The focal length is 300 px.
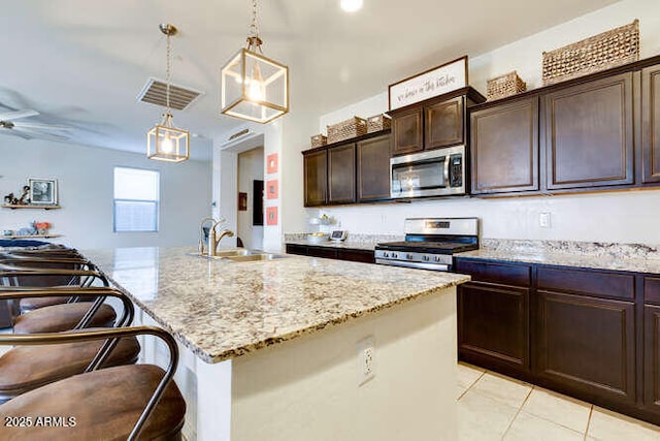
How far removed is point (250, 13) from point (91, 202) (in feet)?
19.1

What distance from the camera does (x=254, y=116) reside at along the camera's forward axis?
6.78 ft

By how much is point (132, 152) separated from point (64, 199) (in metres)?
1.56

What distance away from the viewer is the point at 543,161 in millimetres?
2279

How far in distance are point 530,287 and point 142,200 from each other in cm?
743

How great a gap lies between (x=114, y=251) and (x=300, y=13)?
243cm

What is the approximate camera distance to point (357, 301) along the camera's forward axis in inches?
37.1

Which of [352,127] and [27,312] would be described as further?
[352,127]

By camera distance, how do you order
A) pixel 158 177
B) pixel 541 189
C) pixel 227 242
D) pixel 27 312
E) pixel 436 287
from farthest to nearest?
pixel 158 177 > pixel 227 242 > pixel 541 189 > pixel 27 312 > pixel 436 287

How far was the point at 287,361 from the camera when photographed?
731 mm

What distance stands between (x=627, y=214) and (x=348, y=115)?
3142 millimetres

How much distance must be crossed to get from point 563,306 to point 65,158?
25.8 ft

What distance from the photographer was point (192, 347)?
606 mm

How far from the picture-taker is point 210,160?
7.70 meters

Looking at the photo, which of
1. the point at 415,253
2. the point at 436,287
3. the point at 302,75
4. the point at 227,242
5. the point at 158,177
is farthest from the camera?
the point at 158,177

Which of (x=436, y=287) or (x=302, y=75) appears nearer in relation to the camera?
(x=436, y=287)

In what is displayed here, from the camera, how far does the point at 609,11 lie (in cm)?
224

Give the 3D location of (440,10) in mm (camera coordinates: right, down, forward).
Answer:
(833, -1573, 2283)

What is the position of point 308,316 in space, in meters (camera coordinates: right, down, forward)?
(-0.05, 0.25, 0.78)

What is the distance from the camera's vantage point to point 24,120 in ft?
13.9

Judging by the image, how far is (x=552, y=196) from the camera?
2.48 meters

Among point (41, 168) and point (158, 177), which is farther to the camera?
point (158, 177)

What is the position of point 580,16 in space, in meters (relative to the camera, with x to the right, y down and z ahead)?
(1.94, -1.58, 2.36)
